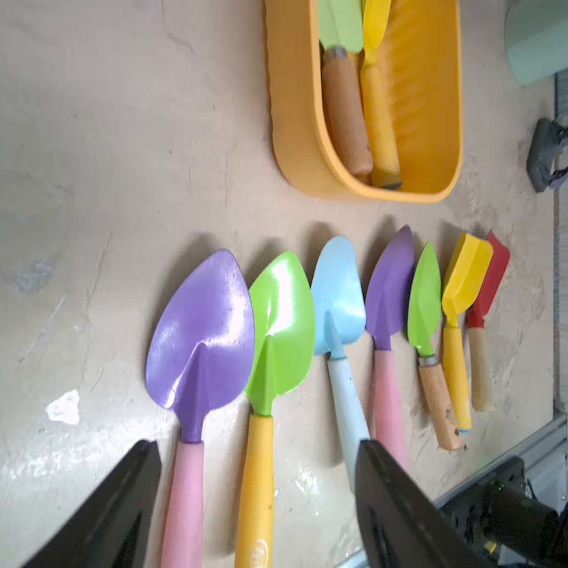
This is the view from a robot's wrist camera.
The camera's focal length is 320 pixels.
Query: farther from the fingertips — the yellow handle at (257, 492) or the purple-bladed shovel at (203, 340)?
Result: The yellow handle
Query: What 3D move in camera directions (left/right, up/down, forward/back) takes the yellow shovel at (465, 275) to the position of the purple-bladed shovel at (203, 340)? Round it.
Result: Left: 10 inches / down: 2 inches / back: 6 inches
